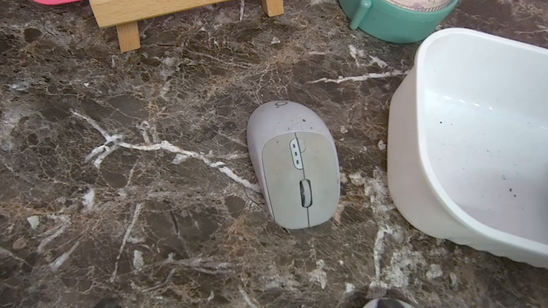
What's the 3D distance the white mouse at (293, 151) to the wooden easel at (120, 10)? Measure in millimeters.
171 millimeters
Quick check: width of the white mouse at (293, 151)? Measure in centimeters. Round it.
6 centimeters
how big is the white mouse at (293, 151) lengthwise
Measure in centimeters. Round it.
10 centimeters
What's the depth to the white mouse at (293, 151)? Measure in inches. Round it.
8 inches
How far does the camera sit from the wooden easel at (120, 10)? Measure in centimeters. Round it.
23 centimeters
